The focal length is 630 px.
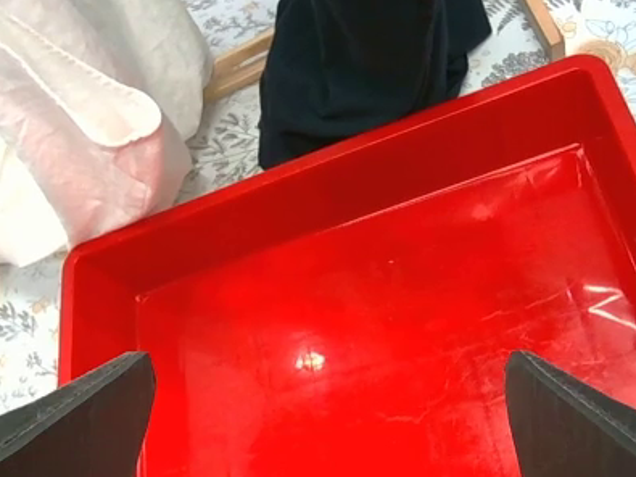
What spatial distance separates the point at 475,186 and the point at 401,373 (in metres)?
0.157

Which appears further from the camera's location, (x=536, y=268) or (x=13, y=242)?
(x=13, y=242)

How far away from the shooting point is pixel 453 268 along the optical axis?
469mm

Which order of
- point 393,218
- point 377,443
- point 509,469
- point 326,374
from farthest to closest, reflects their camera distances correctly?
point 393,218 → point 326,374 → point 377,443 → point 509,469

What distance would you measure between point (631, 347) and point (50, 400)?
1.248 feet

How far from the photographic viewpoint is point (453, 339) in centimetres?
44.5

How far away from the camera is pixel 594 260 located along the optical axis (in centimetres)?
43.0

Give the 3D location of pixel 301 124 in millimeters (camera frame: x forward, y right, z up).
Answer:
(477, -11, 83)

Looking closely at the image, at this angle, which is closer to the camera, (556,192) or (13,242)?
(556,192)

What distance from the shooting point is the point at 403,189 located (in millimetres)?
498

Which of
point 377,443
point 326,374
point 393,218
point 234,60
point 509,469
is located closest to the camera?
point 509,469

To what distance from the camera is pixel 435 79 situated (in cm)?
46.2

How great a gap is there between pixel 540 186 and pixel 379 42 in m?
0.166

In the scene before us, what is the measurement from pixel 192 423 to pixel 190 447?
0.019 metres

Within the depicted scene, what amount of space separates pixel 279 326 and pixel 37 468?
16.37 inches

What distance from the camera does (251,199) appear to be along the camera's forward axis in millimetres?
490

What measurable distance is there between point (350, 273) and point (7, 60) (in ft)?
0.897

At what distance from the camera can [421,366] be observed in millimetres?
444

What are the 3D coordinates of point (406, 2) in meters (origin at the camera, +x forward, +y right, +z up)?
(0.374, 0.051, 0.135)

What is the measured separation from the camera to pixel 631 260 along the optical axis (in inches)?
16.49

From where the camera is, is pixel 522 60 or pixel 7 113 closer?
pixel 7 113

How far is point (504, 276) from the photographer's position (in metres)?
0.451

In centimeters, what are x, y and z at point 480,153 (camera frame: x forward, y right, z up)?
(47.4, 12.1, 6.2)
